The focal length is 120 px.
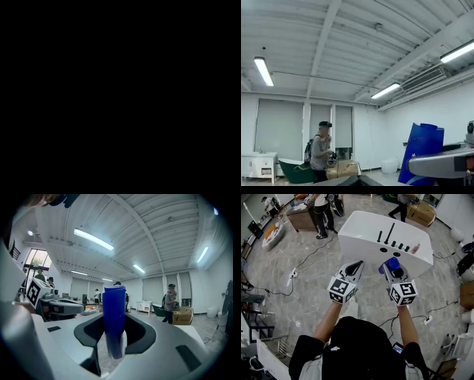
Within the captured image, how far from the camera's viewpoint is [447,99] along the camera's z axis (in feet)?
10.396

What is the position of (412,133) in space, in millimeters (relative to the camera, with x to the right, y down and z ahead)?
(89, 63, 180)

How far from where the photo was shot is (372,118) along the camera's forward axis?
5141 mm

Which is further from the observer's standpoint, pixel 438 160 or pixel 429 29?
pixel 429 29

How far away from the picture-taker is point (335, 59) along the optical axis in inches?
108.12

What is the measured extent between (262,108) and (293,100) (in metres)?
1.090

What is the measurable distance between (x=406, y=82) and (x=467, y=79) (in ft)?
5.406

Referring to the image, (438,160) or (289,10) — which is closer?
(438,160)

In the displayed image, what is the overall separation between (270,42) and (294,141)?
3.130m

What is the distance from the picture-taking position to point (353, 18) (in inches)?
70.92

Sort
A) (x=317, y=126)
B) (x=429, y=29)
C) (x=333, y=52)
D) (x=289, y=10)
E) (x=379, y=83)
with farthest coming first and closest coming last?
(x=317, y=126) → (x=379, y=83) → (x=333, y=52) → (x=429, y=29) → (x=289, y=10)

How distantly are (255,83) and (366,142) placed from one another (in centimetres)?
448.3

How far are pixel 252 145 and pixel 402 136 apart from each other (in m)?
5.200

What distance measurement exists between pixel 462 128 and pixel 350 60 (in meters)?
3.329

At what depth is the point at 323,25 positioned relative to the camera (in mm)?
1703

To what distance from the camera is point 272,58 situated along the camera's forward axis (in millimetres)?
2462

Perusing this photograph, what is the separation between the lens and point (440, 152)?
0.492ft

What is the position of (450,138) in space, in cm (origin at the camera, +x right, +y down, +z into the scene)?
(260.4, 118.6, 281.1)

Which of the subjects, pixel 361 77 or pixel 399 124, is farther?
pixel 399 124

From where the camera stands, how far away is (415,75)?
3.182 metres

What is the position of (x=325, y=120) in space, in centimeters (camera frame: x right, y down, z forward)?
(-120.1, 98.2, 440.4)

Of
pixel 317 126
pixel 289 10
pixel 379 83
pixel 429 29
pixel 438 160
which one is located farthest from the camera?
pixel 317 126

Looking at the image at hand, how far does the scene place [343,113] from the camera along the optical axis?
476.5cm
